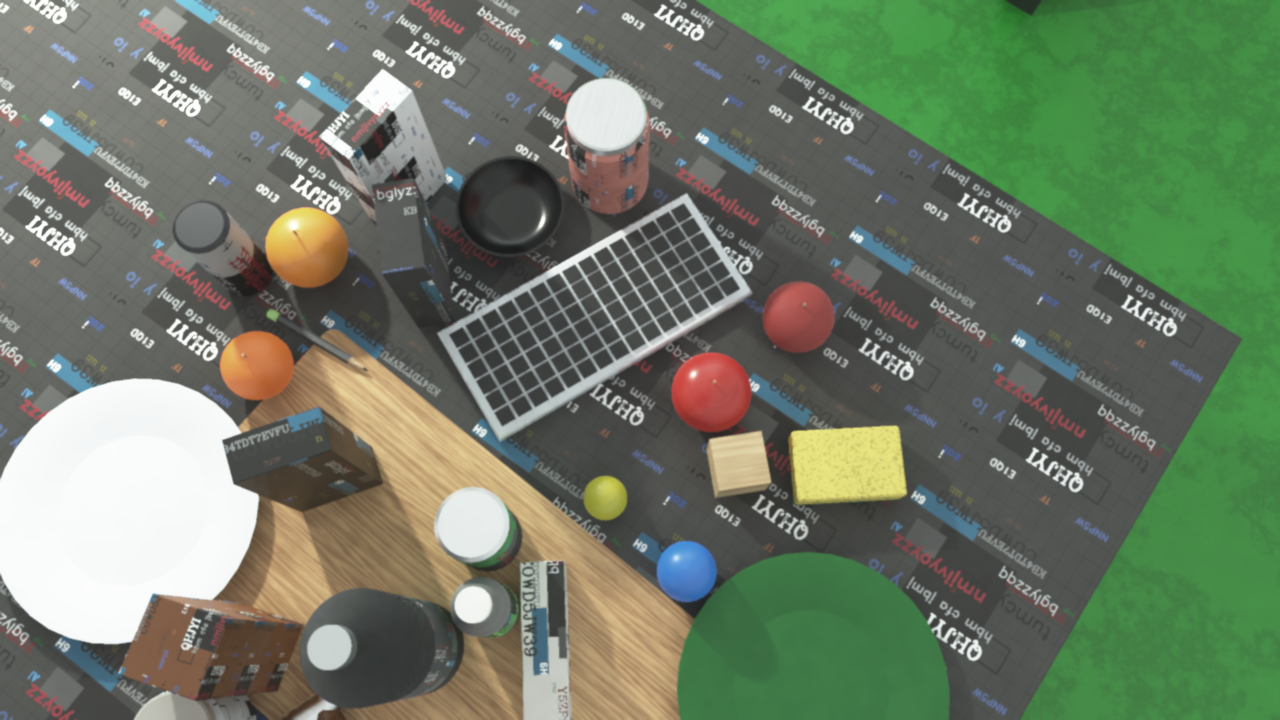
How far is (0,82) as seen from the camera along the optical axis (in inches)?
46.80

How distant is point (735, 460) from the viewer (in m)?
1.031

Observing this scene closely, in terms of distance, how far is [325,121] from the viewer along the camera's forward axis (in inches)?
46.37

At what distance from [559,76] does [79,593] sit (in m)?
0.721

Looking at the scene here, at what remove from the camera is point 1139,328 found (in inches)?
44.07

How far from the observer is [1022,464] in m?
1.082

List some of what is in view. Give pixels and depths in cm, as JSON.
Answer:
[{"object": "ball", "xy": [686, 571], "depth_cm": 99.7}, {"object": "can", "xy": [222, 248], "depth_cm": 100.9}]

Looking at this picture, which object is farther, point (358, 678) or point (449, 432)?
point (449, 432)

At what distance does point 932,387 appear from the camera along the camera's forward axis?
1102mm

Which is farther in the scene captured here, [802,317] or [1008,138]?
[1008,138]

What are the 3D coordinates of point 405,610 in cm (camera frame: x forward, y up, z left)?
(81.6, -19.0, 17.8)

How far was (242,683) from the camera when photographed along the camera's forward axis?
921 mm

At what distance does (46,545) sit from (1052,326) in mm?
1035

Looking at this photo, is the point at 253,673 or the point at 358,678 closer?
the point at 358,678

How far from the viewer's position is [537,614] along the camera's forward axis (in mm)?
1004

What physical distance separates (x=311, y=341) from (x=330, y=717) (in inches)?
14.59

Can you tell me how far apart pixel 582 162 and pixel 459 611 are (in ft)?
1.429

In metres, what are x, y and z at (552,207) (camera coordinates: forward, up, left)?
(1.140, 0.162, 0.093)
